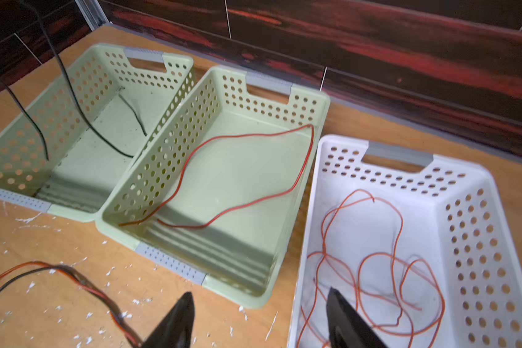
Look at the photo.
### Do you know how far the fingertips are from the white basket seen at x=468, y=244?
30.4 centimeters

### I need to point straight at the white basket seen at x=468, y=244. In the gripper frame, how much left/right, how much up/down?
26.0 centimeters right and 9.0 centimeters down

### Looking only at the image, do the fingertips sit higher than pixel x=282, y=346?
yes

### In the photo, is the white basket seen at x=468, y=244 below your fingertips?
no

